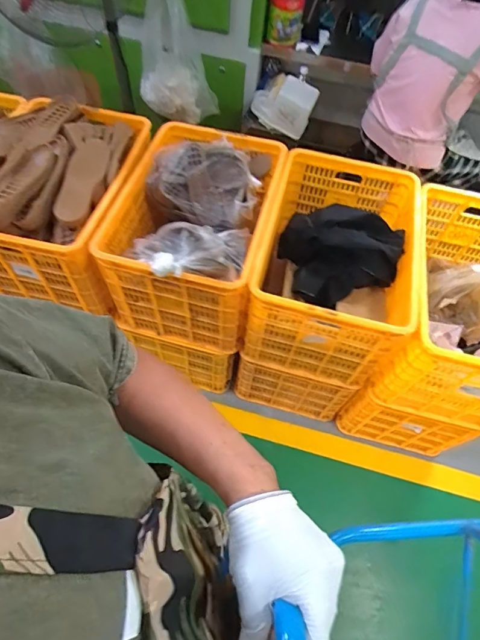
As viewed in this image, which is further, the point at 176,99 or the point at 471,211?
the point at 176,99

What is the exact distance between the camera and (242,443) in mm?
383

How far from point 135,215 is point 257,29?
1005mm

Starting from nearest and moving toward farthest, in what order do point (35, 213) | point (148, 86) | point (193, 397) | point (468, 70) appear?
1. point (193, 397)
2. point (35, 213)
3. point (468, 70)
4. point (148, 86)

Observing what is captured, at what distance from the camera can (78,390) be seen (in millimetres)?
273

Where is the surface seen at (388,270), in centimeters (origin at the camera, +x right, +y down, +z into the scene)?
(41.7, -14.0, 110.0)

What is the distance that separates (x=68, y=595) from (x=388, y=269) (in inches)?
42.13

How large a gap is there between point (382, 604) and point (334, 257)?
1.116 metres

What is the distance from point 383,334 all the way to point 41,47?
6.130 ft

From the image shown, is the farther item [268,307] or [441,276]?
[441,276]

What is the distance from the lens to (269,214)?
1.121 metres

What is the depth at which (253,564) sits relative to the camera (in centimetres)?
30.4

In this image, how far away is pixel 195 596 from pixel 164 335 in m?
1.045

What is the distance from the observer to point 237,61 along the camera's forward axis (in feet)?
5.956

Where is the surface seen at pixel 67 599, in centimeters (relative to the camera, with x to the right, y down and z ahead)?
(-8.6, 14.0, 19.5)

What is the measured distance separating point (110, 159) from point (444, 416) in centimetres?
127.1

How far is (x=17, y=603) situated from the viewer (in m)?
0.176

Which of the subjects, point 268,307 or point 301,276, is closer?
point 268,307

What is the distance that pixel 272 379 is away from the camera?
54.45 inches

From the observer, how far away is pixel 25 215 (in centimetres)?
112.7

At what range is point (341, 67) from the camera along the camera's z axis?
1928 mm

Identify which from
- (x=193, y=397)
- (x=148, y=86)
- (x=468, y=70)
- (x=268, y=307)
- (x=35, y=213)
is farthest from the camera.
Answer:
(x=148, y=86)

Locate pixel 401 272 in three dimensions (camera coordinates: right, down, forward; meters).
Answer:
(0.473, -0.140, 1.140)
